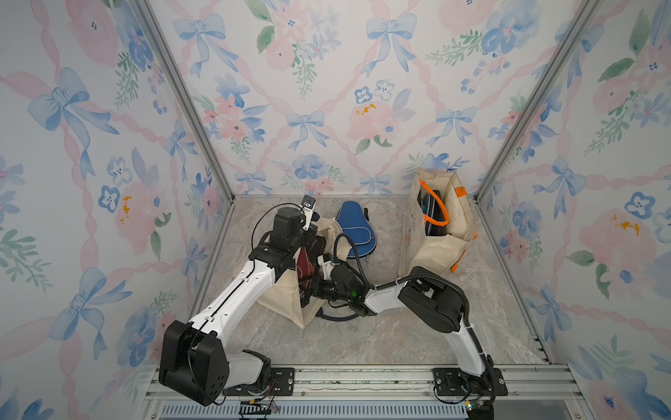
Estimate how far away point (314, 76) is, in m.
0.862
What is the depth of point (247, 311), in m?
0.485
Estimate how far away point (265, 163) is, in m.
1.130
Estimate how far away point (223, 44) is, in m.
0.787
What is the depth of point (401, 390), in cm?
74.6
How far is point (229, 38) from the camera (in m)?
0.777
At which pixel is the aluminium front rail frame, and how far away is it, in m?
(308, 384), 0.765 m
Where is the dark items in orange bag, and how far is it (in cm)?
(431, 208), 93.2 cm
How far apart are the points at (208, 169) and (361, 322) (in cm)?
86.2
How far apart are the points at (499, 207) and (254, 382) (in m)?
1.126
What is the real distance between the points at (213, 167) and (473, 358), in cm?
111.7
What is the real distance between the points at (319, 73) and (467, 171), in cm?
73.6
